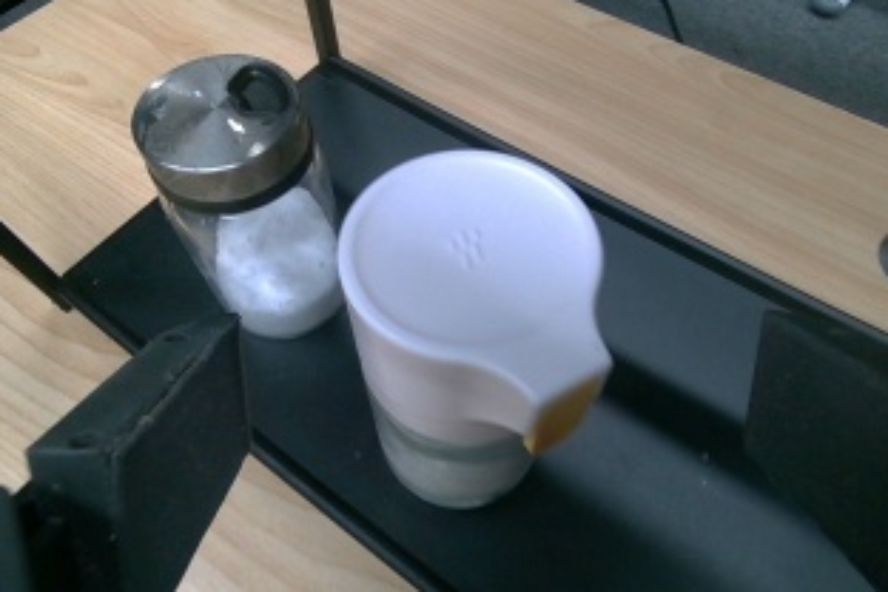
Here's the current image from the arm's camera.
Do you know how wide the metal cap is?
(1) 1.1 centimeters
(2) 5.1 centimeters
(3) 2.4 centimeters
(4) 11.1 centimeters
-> 2
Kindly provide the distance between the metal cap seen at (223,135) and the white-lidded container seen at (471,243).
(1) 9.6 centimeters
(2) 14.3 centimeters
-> 1
